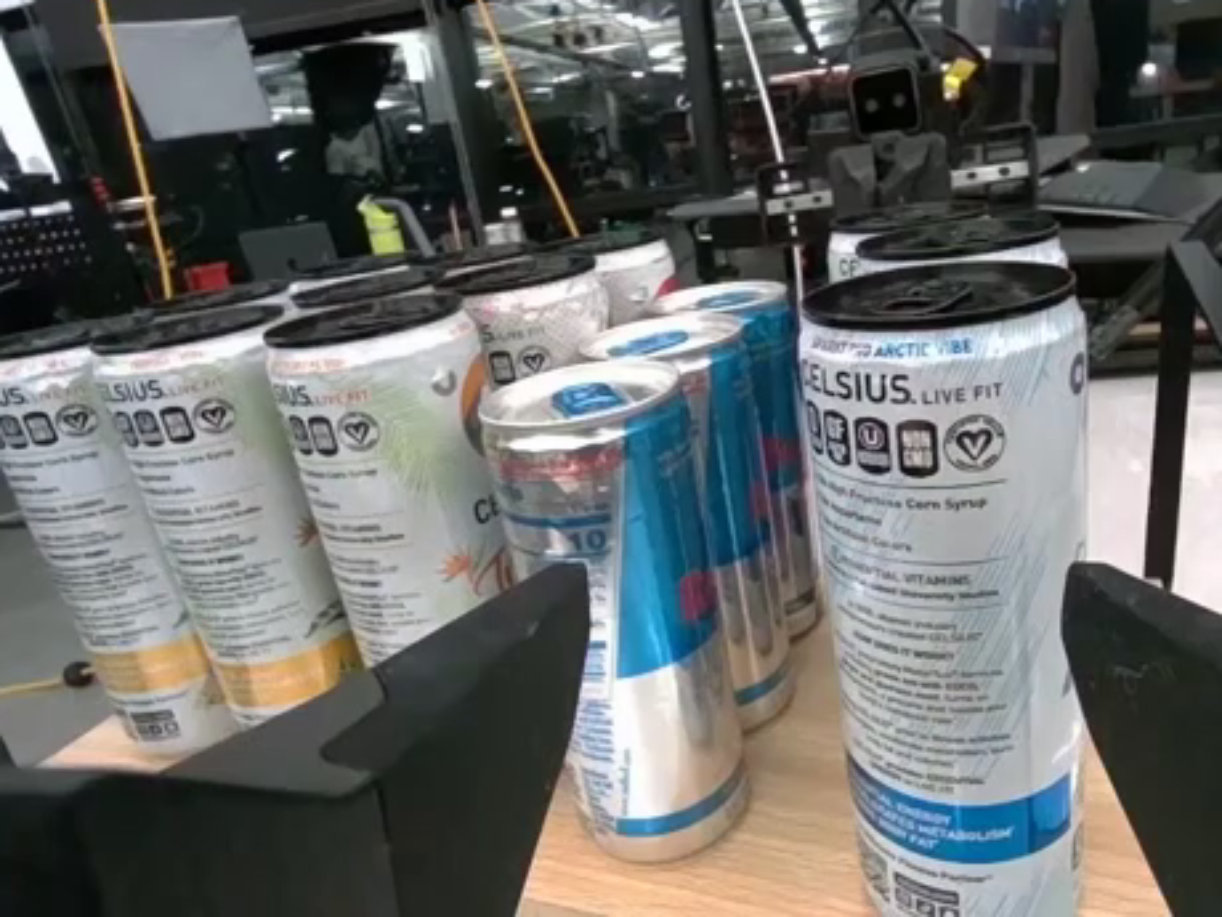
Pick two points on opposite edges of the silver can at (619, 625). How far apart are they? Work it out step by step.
Physical span ≈ 14.1 cm
Edge pixels: (577, 369), (658, 859)
Span in the image = sqrt((658 - 577)^2 + (859 - 369)^2) = 497 px
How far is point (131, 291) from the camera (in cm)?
223.8
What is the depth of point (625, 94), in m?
3.339
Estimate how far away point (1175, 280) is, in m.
0.309
